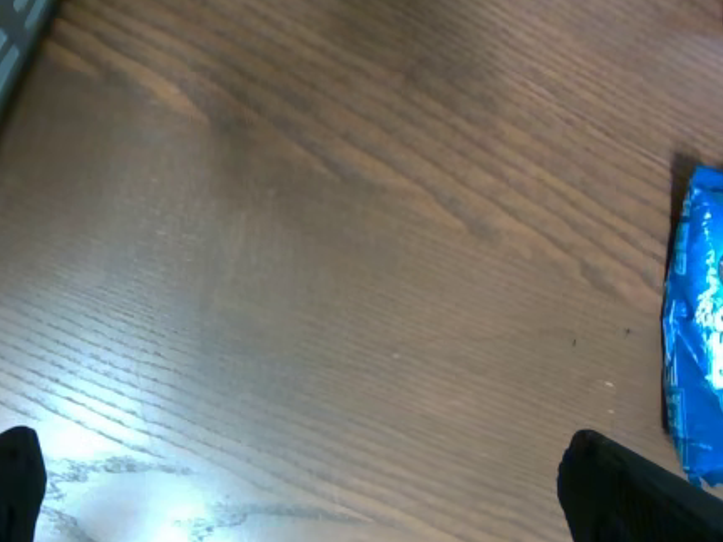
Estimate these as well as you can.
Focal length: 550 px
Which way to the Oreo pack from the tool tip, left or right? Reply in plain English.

Going by the photo, right.

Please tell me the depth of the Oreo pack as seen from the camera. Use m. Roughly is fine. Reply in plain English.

Estimated at 0.33 metres.

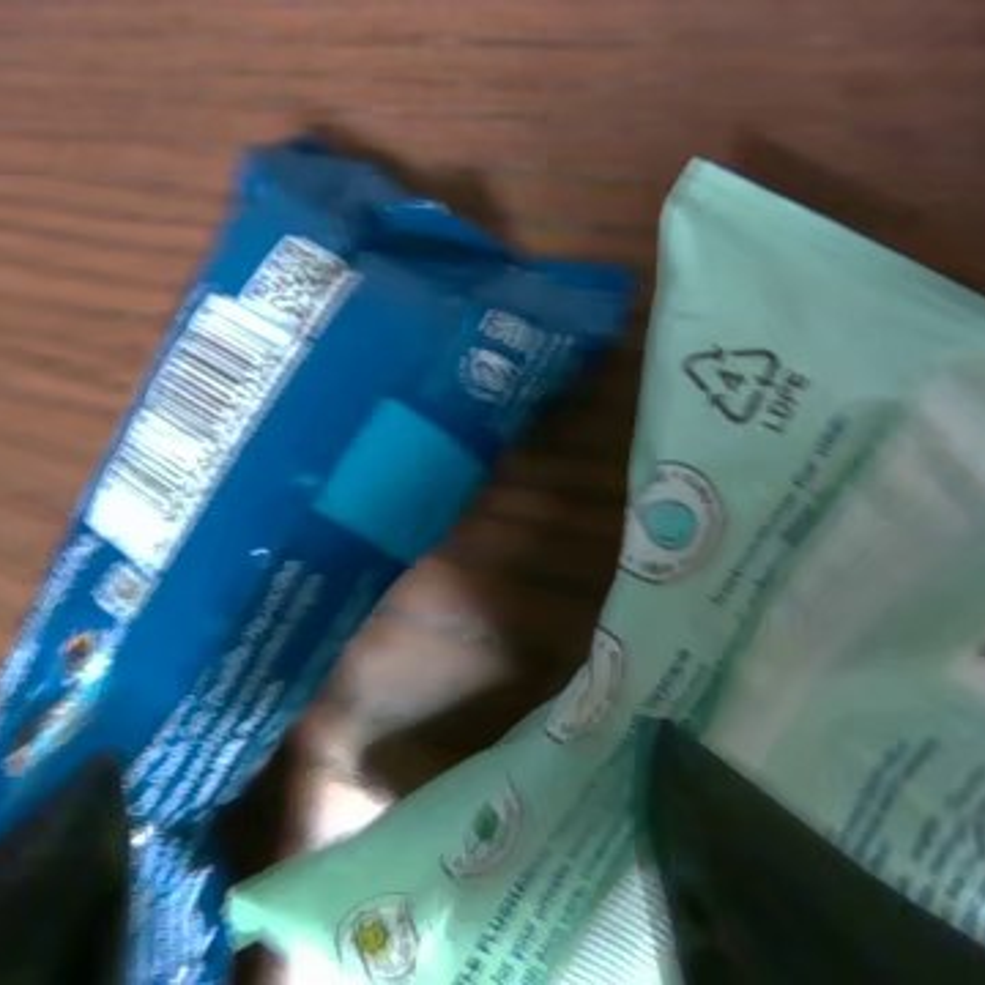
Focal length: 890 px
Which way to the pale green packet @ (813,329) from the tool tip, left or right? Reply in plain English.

Going by the photo, right.

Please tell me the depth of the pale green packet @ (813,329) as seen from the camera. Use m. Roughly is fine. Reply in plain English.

Estimated at 0.09 metres.

